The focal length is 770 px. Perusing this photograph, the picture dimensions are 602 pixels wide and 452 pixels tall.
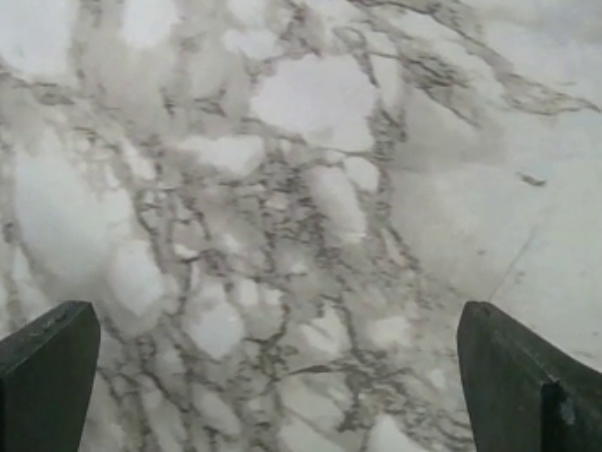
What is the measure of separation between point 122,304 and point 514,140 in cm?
16.7

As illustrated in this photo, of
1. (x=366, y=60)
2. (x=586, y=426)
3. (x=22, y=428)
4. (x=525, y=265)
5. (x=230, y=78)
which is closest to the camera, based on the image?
(x=586, y=426)

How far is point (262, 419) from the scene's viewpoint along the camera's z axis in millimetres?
279

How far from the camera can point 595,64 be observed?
269mm

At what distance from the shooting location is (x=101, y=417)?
0.30 metres

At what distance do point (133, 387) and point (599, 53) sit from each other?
0.21 metres

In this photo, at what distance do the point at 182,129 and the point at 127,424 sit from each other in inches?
4.85

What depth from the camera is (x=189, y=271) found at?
0.31m

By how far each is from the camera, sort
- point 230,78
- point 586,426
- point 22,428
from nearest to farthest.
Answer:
point 586,426, point 22,428, point 230,78

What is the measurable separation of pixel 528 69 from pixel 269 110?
0.339ft

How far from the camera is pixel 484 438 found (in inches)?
5.00

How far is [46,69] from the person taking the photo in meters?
0.37

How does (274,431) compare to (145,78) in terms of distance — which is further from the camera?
(145,78)

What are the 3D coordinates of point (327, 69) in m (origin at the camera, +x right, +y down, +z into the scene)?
(0.011, -0.063, 0.309)

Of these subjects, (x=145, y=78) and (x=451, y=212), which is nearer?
(x=451, y=212)

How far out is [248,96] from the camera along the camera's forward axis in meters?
0.32

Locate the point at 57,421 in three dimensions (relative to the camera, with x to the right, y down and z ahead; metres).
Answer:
(-0.039, 0.031, 0.122)

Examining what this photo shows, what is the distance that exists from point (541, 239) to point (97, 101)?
20.6 cm

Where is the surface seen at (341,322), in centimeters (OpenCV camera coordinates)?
(1.5, 3.5, 27.8)

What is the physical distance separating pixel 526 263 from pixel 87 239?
0.18 m

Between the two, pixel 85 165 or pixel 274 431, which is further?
pixel 85 165

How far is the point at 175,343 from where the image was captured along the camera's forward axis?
11.85 inches

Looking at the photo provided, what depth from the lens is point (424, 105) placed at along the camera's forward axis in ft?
0.95
